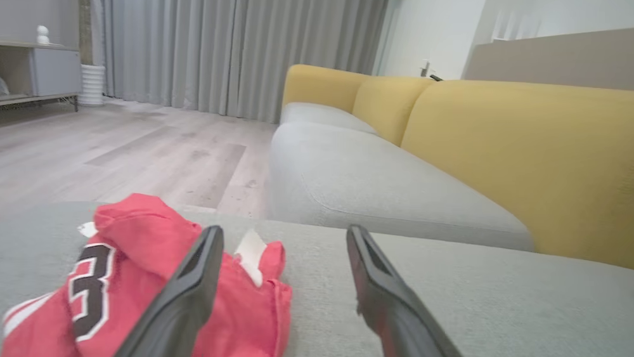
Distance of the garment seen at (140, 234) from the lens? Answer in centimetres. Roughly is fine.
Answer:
approx. 19cm
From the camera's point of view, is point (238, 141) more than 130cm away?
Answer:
yes
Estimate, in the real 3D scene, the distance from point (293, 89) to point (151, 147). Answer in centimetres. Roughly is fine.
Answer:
approx. 140cm
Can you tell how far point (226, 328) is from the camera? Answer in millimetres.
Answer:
approx. 179mm
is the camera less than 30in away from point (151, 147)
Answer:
no
